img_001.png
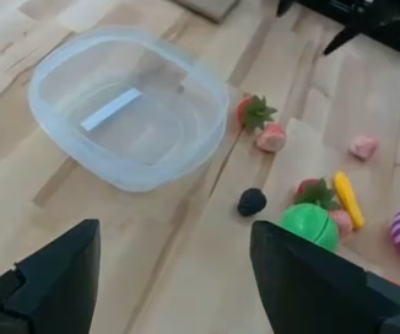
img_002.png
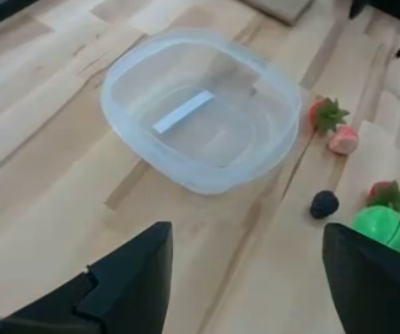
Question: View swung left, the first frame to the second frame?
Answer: Yes.

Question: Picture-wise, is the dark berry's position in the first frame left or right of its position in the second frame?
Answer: Left.

